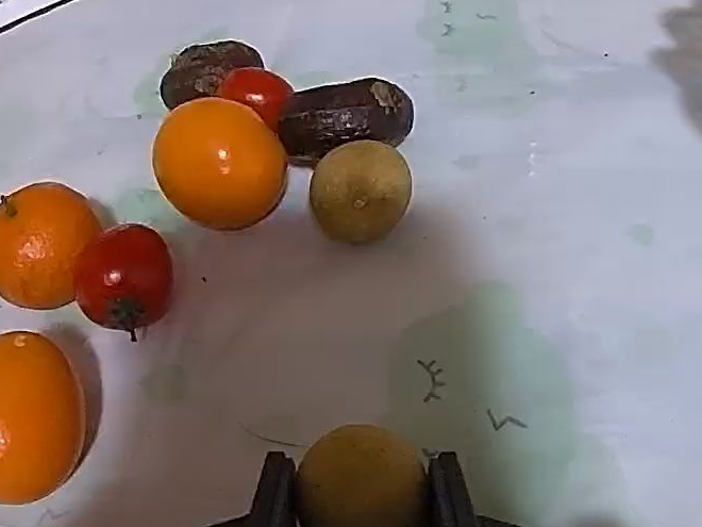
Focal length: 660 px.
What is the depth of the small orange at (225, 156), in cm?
18.4
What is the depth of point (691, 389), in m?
0.132
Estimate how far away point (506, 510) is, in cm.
12.4
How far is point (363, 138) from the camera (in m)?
0.182
